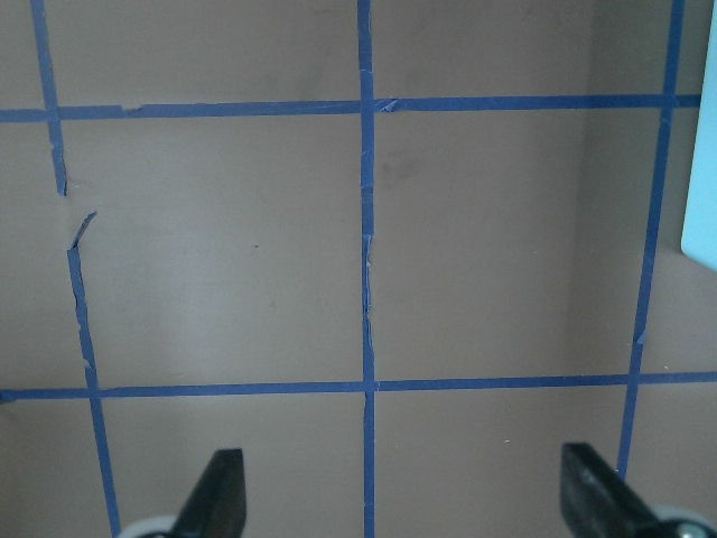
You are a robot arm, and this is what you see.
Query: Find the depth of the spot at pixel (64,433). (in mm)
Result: 473 mm
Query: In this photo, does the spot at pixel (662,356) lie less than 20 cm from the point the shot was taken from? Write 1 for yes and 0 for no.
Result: 0
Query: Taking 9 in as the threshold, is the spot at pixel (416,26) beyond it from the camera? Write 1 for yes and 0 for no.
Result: 1
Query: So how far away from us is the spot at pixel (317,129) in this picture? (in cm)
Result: 40.9 cm
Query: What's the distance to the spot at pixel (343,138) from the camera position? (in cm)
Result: 41.0 cm
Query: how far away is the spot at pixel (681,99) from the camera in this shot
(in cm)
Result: 40.6 cm
